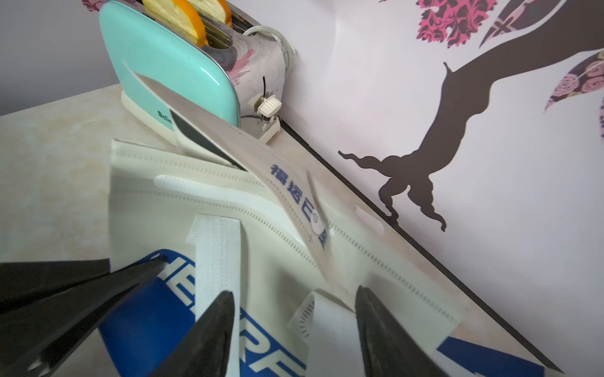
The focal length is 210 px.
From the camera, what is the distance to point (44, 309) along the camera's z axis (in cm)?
9.6

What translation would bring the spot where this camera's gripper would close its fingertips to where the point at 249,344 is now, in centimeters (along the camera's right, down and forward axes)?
(-2.9, 4.7, 4.1)

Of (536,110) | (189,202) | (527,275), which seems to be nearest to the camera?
(189,202)

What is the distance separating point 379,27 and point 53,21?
1.830 feet

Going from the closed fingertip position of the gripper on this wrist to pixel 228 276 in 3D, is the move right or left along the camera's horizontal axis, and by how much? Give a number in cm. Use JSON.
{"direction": "left", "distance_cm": 4.1}

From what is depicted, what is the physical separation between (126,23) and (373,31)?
0.351 m

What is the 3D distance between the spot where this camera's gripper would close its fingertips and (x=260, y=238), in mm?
50

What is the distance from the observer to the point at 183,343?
63 mm

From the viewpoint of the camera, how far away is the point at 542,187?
29.4 cm

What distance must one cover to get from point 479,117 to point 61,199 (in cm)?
61.6

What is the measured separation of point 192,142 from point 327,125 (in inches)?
15.69

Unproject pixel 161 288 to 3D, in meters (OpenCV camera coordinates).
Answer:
(-0.098, 0.074, 0.156)

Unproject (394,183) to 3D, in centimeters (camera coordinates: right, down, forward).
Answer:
(20.8, 0.3, 43.7)

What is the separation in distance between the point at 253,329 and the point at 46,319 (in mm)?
100

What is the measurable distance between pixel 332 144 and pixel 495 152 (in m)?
0.278

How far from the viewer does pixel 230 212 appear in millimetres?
135

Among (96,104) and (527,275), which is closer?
(527,275)

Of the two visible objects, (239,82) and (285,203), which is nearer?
(285,203)

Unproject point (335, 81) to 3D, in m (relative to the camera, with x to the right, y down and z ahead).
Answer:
(0.081, -0.183, 0.414)

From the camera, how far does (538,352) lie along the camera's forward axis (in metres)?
0.401

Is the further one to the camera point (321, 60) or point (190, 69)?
point (321, 60)

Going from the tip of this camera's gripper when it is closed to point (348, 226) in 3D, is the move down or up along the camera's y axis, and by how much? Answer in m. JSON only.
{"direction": "up", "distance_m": 0.027}

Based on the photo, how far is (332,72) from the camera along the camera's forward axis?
1.341ft

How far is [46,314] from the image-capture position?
96 mm

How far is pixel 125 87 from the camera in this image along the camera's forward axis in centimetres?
37.5

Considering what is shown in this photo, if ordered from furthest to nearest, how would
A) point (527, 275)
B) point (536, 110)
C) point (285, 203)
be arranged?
point (527, 275)
point (536, 110)
point (285, 203)

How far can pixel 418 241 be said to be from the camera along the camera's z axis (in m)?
0.465
